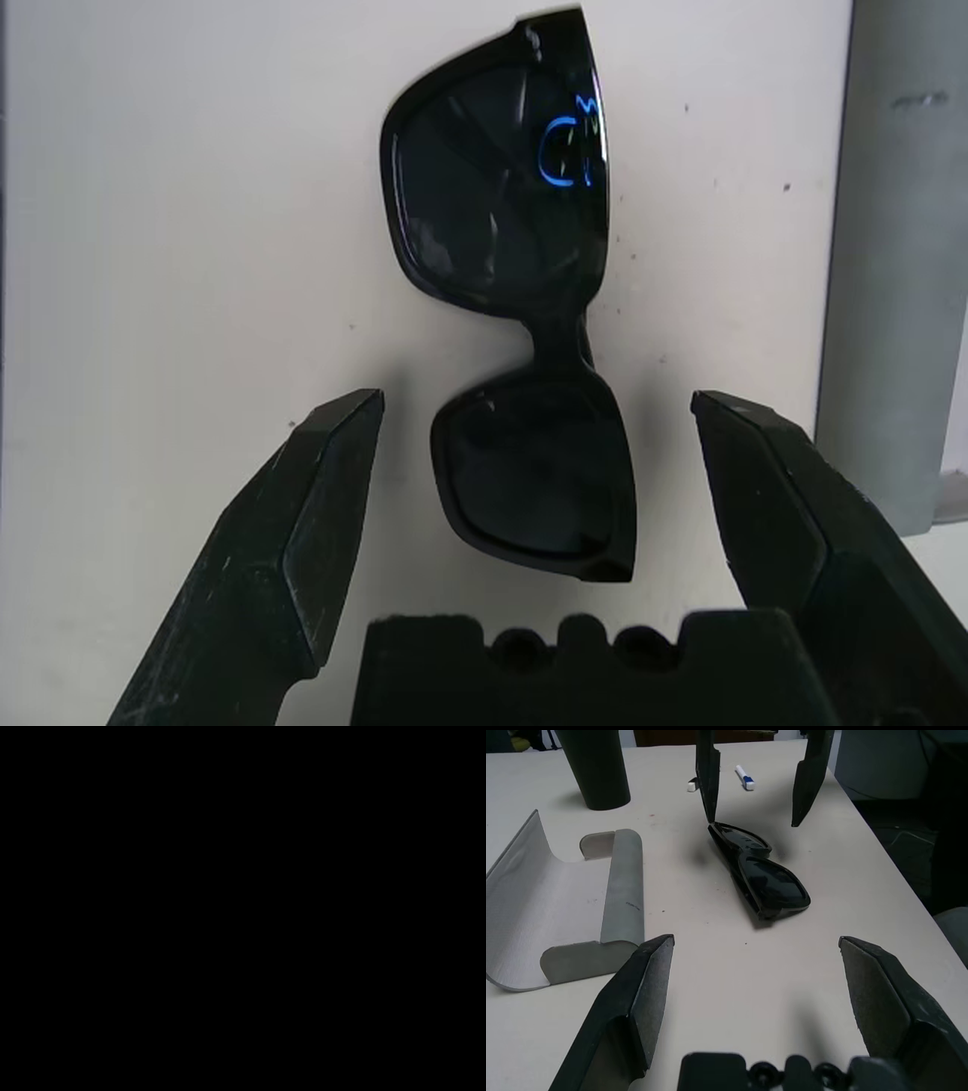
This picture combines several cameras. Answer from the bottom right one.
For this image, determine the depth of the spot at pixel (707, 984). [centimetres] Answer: 16.8cm
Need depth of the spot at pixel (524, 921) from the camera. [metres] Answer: 0.202m
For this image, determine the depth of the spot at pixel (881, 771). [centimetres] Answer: 168.8cm
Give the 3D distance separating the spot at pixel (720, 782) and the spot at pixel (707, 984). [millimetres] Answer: 368mm
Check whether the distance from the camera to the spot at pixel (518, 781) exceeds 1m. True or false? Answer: false
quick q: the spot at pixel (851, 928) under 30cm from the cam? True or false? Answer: true
